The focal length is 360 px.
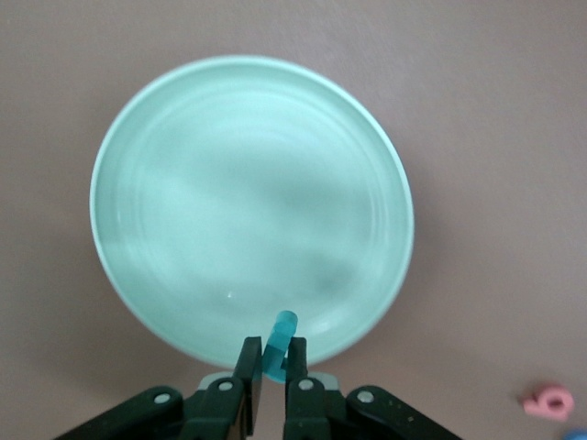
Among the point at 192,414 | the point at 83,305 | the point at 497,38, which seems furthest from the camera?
the point at 83,305

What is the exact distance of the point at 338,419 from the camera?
108 mm

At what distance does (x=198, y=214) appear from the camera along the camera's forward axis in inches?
9.17

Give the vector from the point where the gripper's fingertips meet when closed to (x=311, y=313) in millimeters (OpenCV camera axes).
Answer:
(21, 0, 82)

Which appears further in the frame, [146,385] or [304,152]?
[146,385]

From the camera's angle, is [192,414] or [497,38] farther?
[497,38]

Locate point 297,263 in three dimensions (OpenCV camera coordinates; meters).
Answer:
(0.001, 0.027, 0.240)

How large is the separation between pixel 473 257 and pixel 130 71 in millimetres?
250

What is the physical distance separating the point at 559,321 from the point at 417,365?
0.103m

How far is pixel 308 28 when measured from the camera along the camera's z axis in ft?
0.665

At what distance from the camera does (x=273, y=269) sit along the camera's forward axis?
242mm

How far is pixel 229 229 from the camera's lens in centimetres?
23.5

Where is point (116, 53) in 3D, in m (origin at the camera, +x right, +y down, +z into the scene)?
(-0.108, -0.103, 0.213)

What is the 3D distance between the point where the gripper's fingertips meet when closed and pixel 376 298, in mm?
89

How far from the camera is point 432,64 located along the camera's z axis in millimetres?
204

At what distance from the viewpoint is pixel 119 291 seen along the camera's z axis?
0.761ft

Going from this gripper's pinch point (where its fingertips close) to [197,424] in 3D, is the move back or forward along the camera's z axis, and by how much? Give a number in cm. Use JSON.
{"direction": "back", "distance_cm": 7.4}

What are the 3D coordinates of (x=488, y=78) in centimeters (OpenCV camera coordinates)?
(11.2, -8.5, 20.5)

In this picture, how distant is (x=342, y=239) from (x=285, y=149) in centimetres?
6.8

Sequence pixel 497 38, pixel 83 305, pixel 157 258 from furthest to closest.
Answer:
pixel 83 305
pixel 157 258
pixel 497 38

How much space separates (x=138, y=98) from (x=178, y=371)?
8.08 inches

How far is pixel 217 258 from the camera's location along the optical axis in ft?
0.793

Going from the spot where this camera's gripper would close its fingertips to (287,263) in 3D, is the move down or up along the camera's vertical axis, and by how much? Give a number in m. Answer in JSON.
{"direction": "up", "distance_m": 0.036}

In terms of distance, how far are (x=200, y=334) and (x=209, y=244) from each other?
0.065 meters

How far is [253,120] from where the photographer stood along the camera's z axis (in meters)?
0.212

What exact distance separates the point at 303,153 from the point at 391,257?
0.084m

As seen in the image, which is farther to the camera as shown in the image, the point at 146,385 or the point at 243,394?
the point at 146,385
